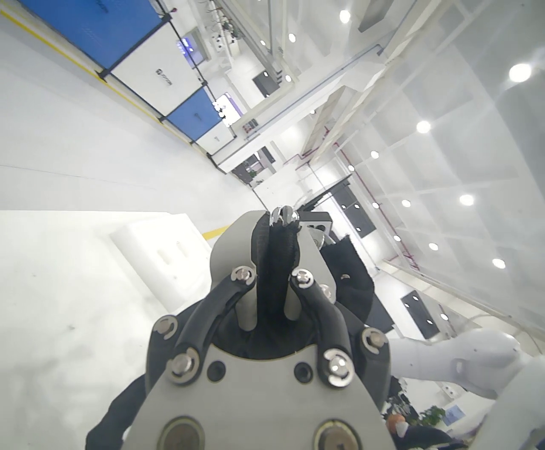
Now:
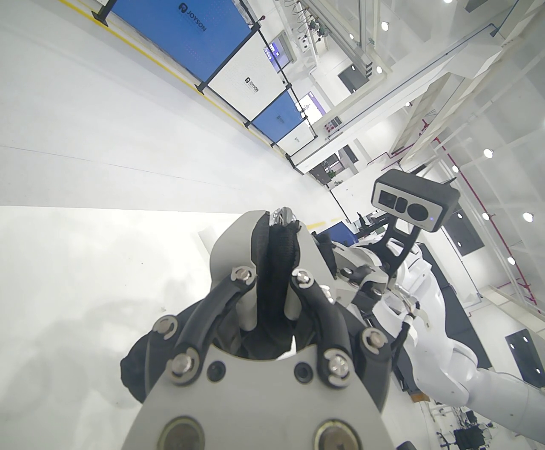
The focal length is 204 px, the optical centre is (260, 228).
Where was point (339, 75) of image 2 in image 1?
[253, 79]
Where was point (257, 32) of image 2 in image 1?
[168, 23]
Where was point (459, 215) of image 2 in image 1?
[356, 206]
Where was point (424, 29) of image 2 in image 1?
[324, 45]
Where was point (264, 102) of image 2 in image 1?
[179, 97]
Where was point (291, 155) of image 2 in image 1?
[212, 154]
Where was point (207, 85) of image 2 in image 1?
[111, 72]
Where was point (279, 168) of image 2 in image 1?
[200, 167]
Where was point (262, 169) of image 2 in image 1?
[182, 168]
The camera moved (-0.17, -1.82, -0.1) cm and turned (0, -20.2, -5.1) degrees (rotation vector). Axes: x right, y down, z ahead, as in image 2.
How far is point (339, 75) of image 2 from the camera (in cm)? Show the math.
Match in image 1: (253, 79)
Lens distortion: too large to triangulate
Estimated depth ≈ 532.5 cm
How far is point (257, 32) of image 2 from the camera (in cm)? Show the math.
Match in image 1: (168, 23)
Lens distortion: too large to triangulate
Estimated depth ≈ 260.9 cm
